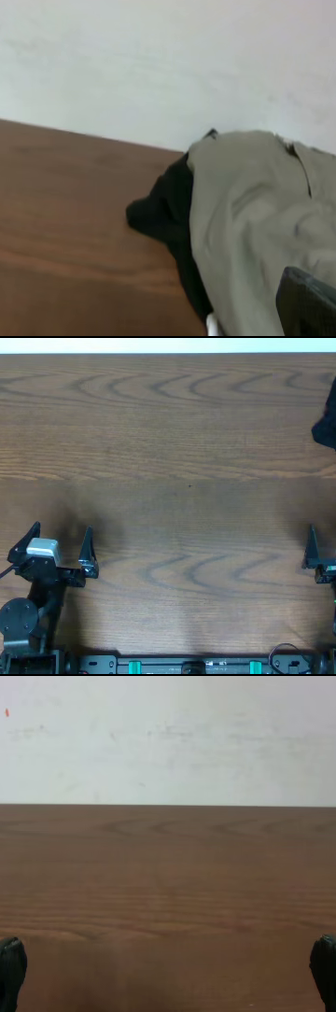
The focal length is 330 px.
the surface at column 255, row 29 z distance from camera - 56.0 centimetres
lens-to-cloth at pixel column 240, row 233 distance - 32.7 centimetres
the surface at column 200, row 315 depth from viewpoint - 31.3 centimetres
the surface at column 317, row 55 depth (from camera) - 59.0 centimetres
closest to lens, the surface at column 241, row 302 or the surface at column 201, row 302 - the surface at column 241, row 302
